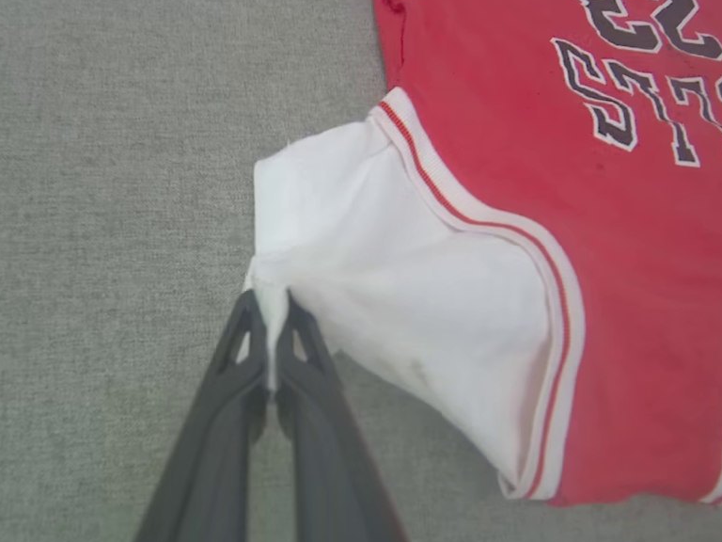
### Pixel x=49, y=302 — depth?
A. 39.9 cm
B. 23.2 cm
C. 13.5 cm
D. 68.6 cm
C.

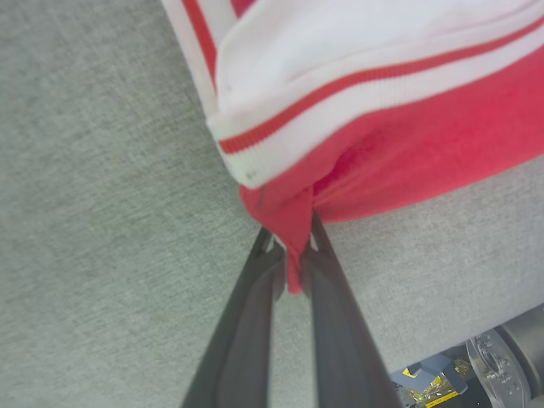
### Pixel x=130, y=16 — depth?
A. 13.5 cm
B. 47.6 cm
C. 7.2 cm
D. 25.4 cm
C.

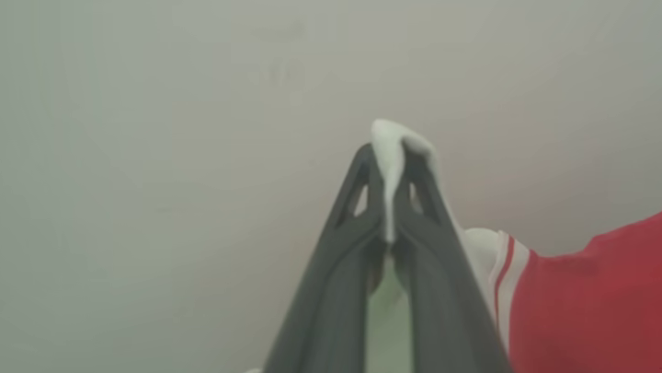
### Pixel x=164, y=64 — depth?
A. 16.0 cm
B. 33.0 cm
B.

